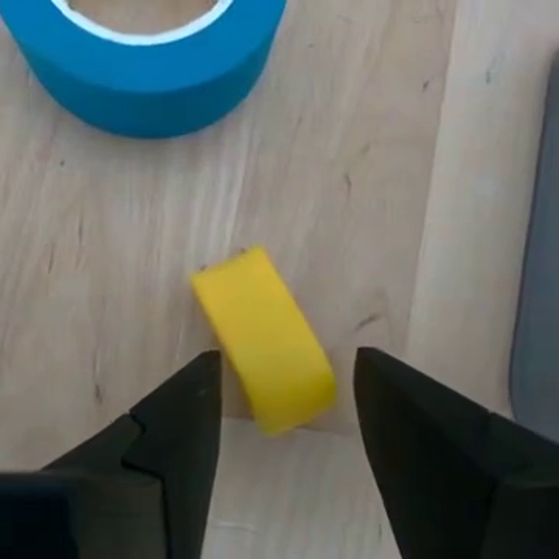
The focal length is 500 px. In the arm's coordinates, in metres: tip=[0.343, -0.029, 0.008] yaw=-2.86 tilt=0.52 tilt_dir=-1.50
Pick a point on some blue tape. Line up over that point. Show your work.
Blue tape: pixel (148, 86)
Going straight down, the gripper lands at: (287, 368)
Offset right in the image ≈ -0.031 m
Offset up in the image ≈ 0.056 m
Image right, in the arm's axes = (cos(yaw), sin(yaw)) = (cos(-2.86), sin(-2.86)) = (-0.961, -0.278)
Image up, in the arm's axes = (-sin(yaw), cos(yaw)) = (0.278, -0.961)
Move = offset right × image right + offset up × image up = -0.031 × (-0.961, -0.278) + 0.056 × (0.278, -0.961) = (0.045, -0.045) m
New position = tip + move = (0.343, -0.029) + (0.045, -0.045) = (0.388, -0.074) m
Length of the move = √(0.045² + (-0.045)²) = 0.064 m
Lined up before moving (within 0.02 m)? 0.064 ≥ 0.02, so no
